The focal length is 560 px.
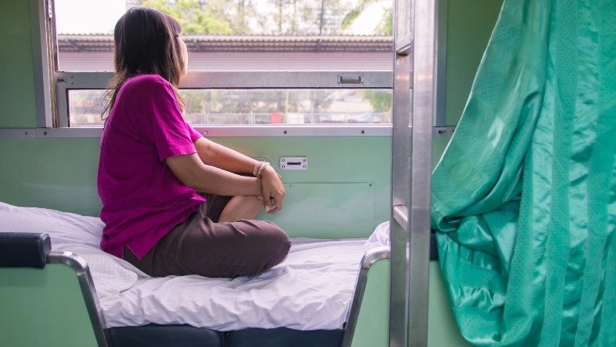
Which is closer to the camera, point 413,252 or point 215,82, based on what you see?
point 413,252

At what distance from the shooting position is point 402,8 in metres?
1.63

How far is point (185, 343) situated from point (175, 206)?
1.85 ft

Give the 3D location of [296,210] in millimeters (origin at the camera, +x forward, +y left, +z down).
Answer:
(2947, 63, 194)

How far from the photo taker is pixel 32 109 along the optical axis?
2906 millimetres

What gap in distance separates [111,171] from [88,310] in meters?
0.59

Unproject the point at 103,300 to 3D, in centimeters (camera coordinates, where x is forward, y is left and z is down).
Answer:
(189, 70, 43)

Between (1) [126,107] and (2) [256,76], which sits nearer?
(1) [126,107]

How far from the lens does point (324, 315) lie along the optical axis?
1.86m

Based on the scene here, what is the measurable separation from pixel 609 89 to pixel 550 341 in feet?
2.17

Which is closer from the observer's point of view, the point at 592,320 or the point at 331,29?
the point at 592,320

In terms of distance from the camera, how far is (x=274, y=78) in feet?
9.82

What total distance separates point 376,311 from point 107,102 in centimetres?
176

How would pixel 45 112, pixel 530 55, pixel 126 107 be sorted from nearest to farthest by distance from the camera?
pixel 530 55
pixel 126 107
pixel 45 112

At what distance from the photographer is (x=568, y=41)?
140cm

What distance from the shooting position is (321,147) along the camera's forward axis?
294 cm

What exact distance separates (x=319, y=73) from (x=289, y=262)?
3.66 ft

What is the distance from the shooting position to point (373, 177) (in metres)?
2.96

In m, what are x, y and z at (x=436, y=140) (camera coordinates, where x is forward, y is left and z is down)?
(2.96, -0.68, -0.17)

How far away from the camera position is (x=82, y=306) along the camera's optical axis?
5.92 ft

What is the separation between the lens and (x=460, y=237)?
153 cm

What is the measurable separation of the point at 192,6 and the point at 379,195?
1428mm

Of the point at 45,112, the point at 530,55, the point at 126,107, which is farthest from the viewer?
the point at 45,112
